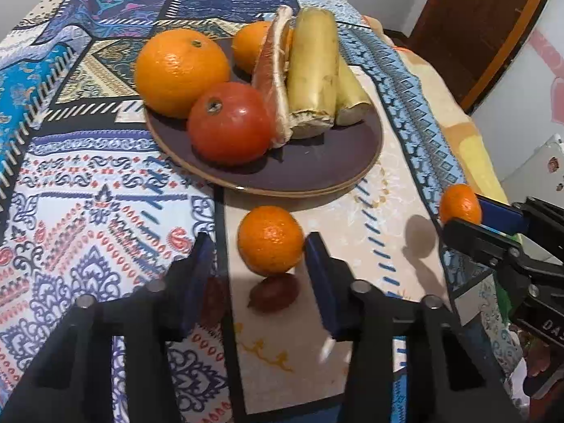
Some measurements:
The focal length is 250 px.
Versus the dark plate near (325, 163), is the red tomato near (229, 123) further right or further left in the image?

left

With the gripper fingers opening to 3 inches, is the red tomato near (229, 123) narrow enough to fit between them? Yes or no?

Yes

